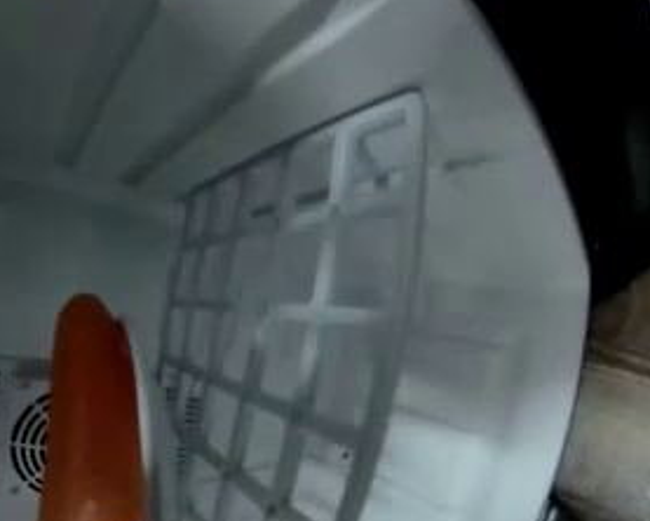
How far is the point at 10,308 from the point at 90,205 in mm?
82

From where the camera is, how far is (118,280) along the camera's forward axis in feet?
0.64

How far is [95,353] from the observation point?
0.10 metres

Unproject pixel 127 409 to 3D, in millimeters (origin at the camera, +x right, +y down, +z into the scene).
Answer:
(-62, 48, 97)

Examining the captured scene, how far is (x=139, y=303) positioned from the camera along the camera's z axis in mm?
202

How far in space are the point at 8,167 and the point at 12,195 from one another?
0.059 feet

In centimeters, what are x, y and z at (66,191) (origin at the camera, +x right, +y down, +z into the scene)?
(-14.8, -5.1, 17.8)

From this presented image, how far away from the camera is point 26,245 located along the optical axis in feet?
0.53

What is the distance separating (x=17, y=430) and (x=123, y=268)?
12.5 cm

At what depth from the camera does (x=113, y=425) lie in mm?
92

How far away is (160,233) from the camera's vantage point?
0.711ft

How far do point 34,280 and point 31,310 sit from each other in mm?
19

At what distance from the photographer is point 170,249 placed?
0.22 metres

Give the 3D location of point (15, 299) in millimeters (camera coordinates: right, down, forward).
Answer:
(-174, 14, 151)

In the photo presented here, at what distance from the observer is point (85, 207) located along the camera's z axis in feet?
0.61

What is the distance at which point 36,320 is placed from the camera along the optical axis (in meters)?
0.16
